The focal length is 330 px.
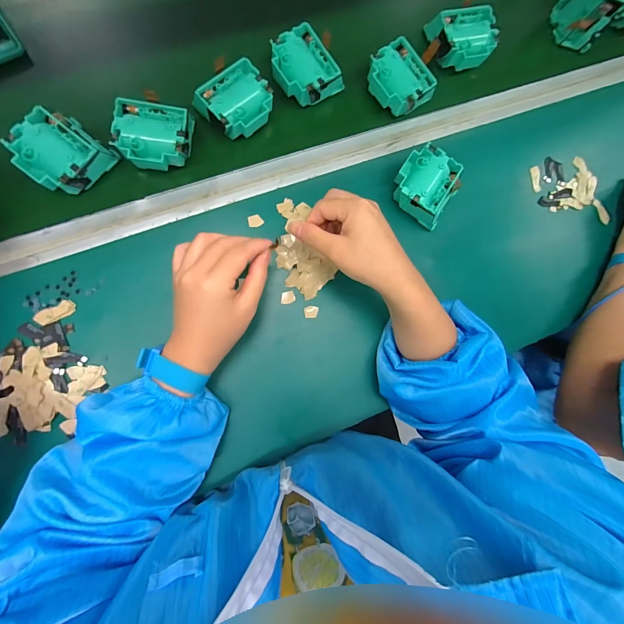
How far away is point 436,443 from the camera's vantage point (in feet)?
1.205

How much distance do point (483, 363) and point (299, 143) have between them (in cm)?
35.7

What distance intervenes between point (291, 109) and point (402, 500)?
0.454m

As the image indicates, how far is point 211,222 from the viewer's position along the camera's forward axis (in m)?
0.399

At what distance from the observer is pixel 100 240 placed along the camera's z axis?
0.378m

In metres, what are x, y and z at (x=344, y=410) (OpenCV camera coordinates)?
(0.039, 0.121, 0.408)

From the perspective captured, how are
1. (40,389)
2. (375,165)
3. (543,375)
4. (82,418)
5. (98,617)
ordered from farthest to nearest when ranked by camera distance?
(543,375), (375,165), (40,389), (82,418), (98,617)

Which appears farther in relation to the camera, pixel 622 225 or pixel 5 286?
pixel 622 225

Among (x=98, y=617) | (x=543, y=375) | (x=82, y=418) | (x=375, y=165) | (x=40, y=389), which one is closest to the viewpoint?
(x=98, y=617)

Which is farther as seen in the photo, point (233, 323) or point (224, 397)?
point (224, 397)

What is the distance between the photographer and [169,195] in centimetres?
39.5

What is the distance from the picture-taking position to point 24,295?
0.358 metres

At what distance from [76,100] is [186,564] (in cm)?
51.8

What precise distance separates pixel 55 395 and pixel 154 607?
234 mm

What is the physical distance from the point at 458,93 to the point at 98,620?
0.673 meters

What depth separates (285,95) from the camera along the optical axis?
0.419m

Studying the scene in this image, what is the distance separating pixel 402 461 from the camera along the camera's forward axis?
0.316 m

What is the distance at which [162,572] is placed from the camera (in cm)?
24.8

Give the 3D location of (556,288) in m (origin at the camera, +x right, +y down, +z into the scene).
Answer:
(0.339, -0.032, 0.462)

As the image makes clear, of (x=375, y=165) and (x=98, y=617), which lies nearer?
(x=98, y=617)

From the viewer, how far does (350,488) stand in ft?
0.940

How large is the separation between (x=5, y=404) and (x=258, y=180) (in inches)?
14.46

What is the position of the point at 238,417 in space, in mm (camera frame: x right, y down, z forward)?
(-86, 124, 390)
